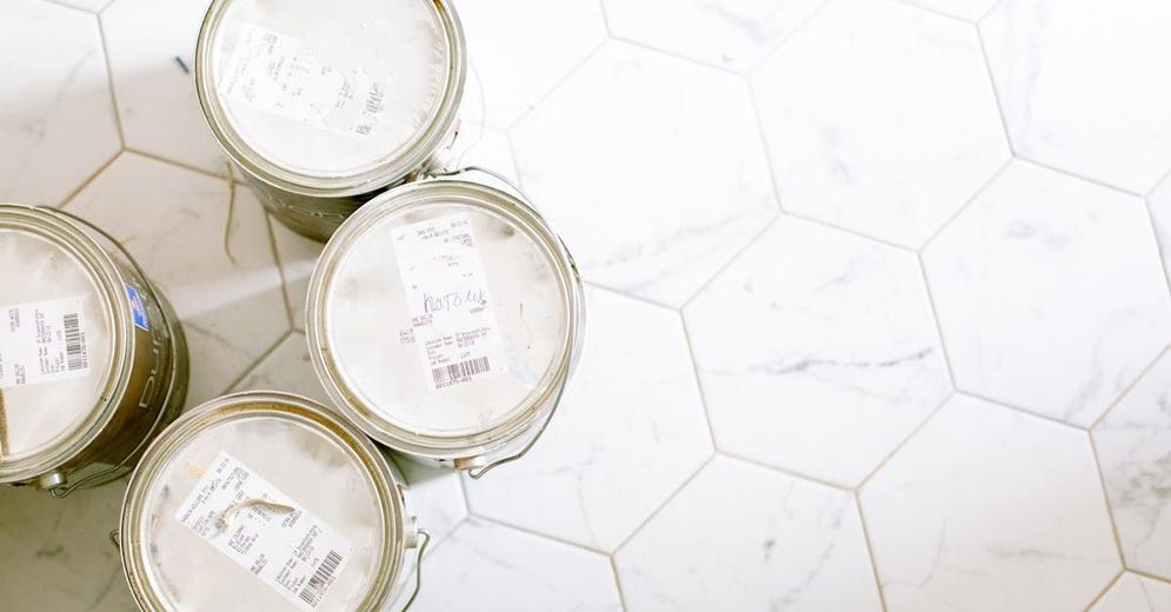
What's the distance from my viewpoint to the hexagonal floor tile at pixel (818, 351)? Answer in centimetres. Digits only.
101.8
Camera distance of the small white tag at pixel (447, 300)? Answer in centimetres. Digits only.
80.0
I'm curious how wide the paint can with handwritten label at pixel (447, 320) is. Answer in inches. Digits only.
6.5
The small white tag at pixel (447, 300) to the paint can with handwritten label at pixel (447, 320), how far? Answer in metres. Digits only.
0.012
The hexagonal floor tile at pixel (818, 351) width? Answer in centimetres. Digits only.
19.1
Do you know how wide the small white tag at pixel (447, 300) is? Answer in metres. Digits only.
0.045
